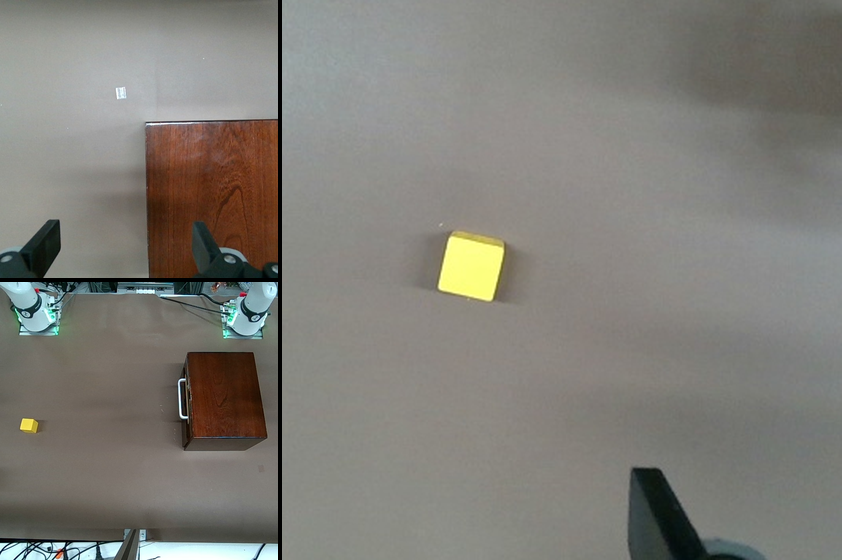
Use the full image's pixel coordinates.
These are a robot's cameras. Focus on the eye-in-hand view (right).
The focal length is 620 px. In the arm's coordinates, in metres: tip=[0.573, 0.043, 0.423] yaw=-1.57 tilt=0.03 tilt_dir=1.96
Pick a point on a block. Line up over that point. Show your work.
Block: at (471, 268)
Going straight down, the gripper lands at: (490, 273)
Offset right in the picture ≈ -0.016 m
Offset up in the picture ≈ 0.004 m
Picture right, in the arm's axes = (cos(yaw), sin(yaw)) = (cos(-1.57), sin(-1.57)) = (0.001, -1.000)
Picture up, in the arm's axes = (-sin(yaw), cos(yaw)) = (1.000, 0.001)
Move = offset right × picture right + offset up × picture up = -0.016 × (0.001, -1.000) + 0.004 × (1.000, 0.001) = (0.004, 0.016) m
Target = tip + move = (0.573, 0.043) + (0.004, 0.016) = (0.577, 0.059) m
Length of the move = √(0.004² + 0.016²) = 0.016 m
Lined up before the move (within 0.02 m)? 0.016 < 0.02, so yes
